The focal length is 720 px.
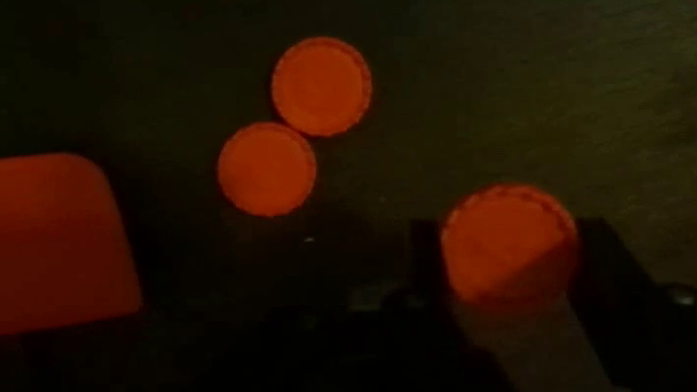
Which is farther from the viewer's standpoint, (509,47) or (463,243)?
(509,47)

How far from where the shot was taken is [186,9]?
8.72 inches

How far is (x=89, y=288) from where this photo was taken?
0.769 ft

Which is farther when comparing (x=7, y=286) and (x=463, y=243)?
(x=7, y=286)

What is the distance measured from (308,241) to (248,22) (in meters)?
0.076

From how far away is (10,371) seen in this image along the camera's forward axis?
258 millimetres

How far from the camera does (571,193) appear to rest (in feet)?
0.826

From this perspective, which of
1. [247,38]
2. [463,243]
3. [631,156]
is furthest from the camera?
[631,156]

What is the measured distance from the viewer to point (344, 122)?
23.3 cm

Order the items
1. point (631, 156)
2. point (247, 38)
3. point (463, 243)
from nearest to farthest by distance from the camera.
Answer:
point (463, 243) → point (247, 38) → point (631, 156)

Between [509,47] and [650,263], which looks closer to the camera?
[509,47]

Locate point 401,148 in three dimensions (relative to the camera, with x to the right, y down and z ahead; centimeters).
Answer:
(1.8, -1.6, 24.1)

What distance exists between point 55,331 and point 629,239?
0.204 metres

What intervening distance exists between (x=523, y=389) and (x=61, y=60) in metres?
0.197

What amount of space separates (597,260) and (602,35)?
0.111 m

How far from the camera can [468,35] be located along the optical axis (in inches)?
9.05

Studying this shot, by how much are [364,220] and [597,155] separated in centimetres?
8.4

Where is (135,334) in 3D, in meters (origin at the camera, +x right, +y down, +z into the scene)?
(-0.074, 0.048, 0.257)

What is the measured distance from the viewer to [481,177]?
0.247 meters

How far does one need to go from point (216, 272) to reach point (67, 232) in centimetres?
5.0

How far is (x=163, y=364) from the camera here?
261 mm

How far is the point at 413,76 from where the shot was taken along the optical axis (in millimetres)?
233

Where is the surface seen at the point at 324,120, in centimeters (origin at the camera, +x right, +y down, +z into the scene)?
(-0.8, -2.4, 23.2)
